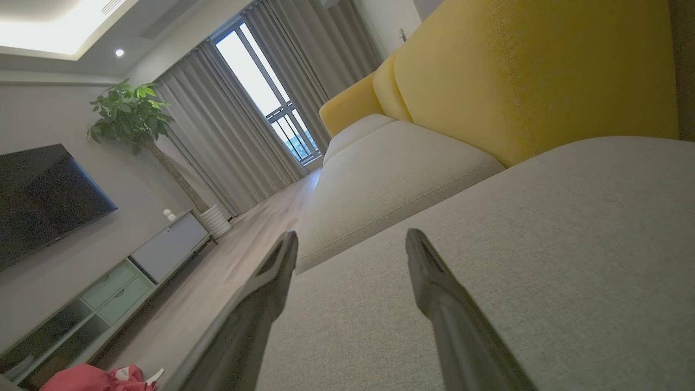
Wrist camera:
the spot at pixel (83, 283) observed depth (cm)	198
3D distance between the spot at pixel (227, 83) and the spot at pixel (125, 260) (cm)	244
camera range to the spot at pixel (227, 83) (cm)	335
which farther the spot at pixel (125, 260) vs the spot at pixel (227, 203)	spot at pixel (227, 203)
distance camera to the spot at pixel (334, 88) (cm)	334
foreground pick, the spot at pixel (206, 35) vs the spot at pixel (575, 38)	spot at pixel (575, 38)
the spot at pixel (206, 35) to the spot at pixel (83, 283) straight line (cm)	289
